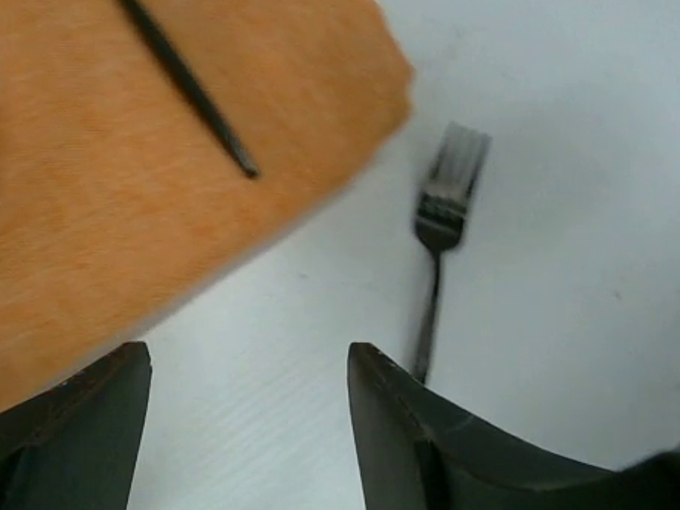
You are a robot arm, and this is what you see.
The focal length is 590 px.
Operator: Does moving the thin black utensil at pixel [157, 39] leftward, as the camera sees it, eat into the gap between it and the fork at pixel [448, 187]?
1: no
2: yes
Robot: 1
Operator: If the thin black utensil at pixel [157, 39] were turned to face the fork at pixel [448, 187], would it be facing to the right or left in the photo?
1: left
2: right
Robot: 2
Operator: Suppose the image is cut down the middle and the two halves trade places. Would the part of the orange woven cloth at pixel [97, 202] then sit in the right-hand half?
1: no
2: yes
Robot: 2
